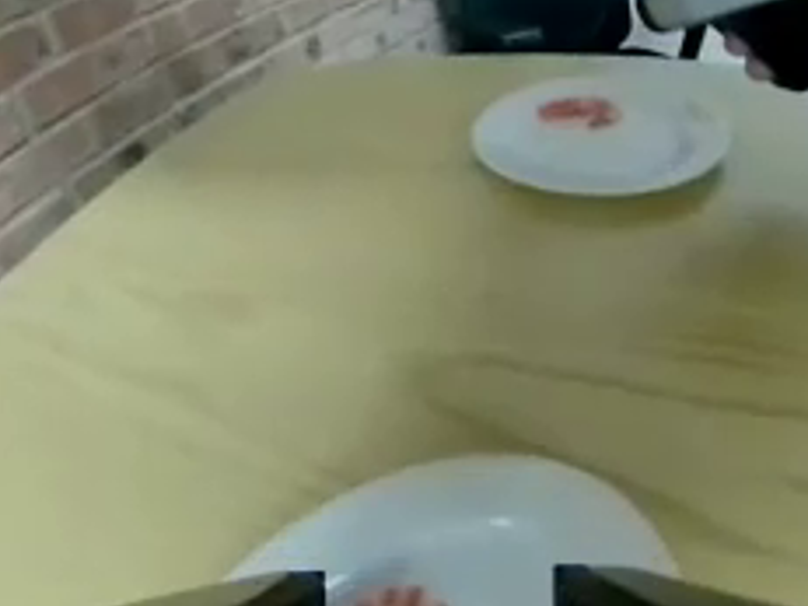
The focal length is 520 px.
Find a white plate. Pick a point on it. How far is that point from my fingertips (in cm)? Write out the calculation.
Where the fingertips would meet: pixel (473, 546), depth ≈ 11.0 cm
White plate: pixel (599, 134), depth ≈ 30.2 cm
Ahead = object depth − fingertip depth = 30.2 − 11.0 = 19.2 cm
Right of the fingertips ≈ 9.1 cm
Down from the fingertips ≈ -15.7 cm
Straight-line distance = √(ahead² + right² + down²) = √(19.2² + 9.1² + (-15.7)²) = 26.4 cm
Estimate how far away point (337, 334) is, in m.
0.226
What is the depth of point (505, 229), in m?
0.258
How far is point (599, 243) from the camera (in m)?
0.237
